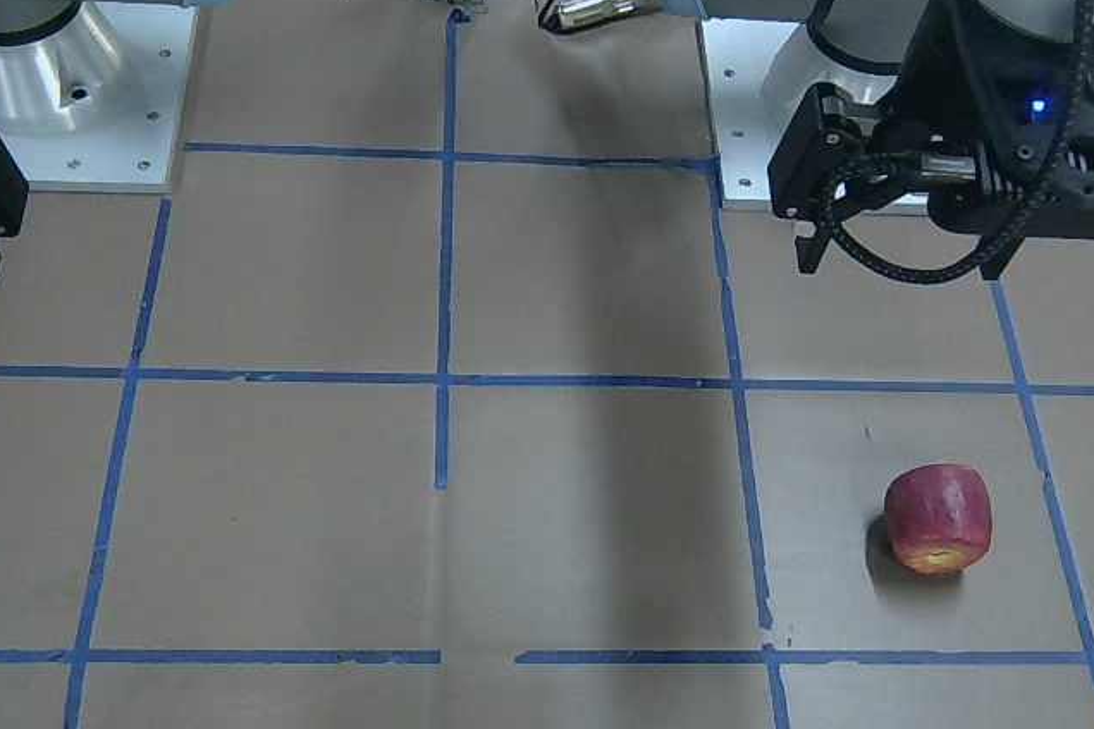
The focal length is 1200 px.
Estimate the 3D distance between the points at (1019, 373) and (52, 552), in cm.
77.7
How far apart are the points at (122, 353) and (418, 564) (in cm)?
31.0
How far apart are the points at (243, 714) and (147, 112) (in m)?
0.578
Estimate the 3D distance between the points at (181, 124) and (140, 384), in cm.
28.4
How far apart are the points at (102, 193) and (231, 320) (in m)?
0.183
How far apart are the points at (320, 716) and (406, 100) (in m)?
0.595
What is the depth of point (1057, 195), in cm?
41.5
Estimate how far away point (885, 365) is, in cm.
99.8
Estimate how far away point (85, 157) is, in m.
1.055
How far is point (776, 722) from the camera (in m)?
0.839
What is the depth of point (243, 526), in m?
0.901
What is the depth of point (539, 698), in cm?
84.1
